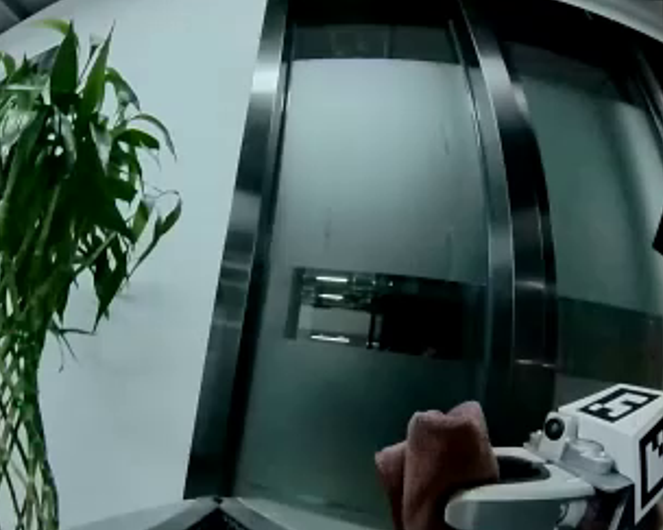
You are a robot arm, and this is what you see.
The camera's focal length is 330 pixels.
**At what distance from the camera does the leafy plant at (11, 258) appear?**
around 0.40 metres

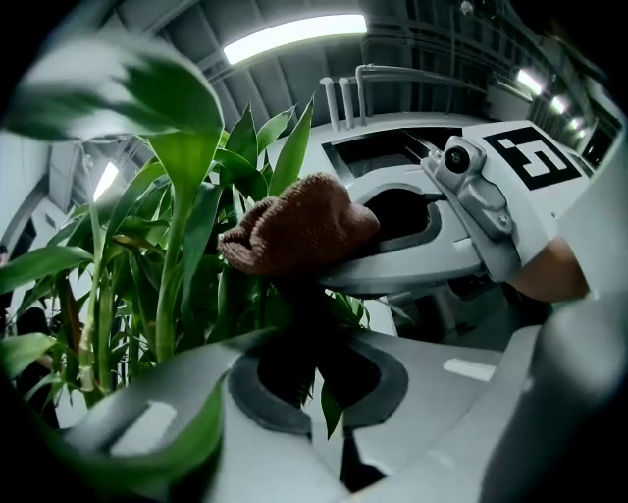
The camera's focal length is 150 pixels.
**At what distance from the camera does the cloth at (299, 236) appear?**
around 0.07 metres

